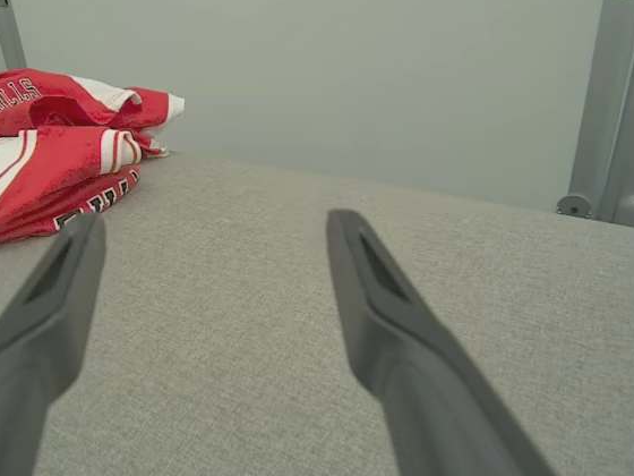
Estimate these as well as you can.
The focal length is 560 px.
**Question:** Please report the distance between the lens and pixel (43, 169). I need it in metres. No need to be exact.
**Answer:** 0.41 metres

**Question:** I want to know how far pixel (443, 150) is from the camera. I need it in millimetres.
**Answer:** 695 millimetres

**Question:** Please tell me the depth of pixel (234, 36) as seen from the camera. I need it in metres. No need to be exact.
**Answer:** 0.72 metres

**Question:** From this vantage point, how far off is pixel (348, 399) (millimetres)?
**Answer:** 281 millimetres

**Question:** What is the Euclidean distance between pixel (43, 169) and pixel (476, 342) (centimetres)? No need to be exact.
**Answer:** 33 centimetres

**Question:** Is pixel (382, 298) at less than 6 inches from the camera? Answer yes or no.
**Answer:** Yes

